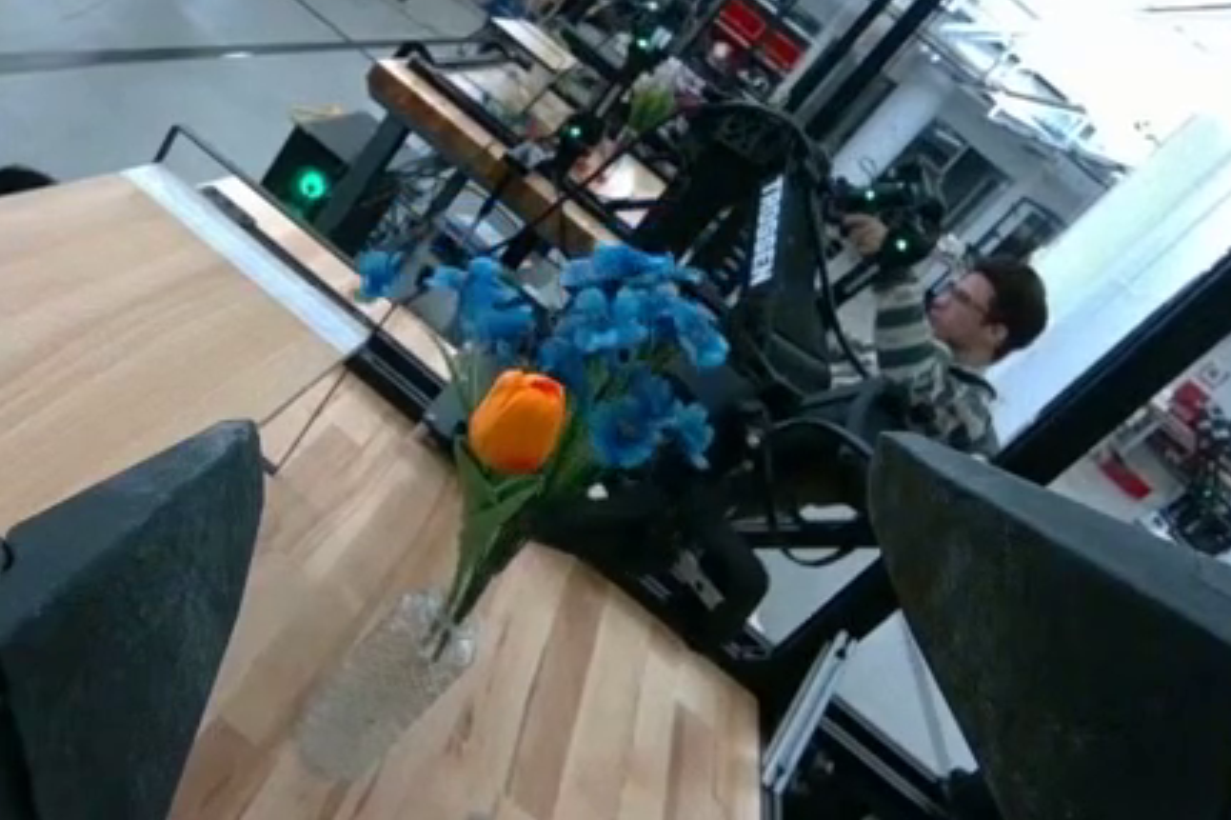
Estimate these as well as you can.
Prompt: Judging by the image, how wide do you think the orange tulip is, in m? A rough figure will do. Digits only.
Response: 0.04

Prompt: Can the hand, opened 0.1 m, get around the vase?
Response: Yes

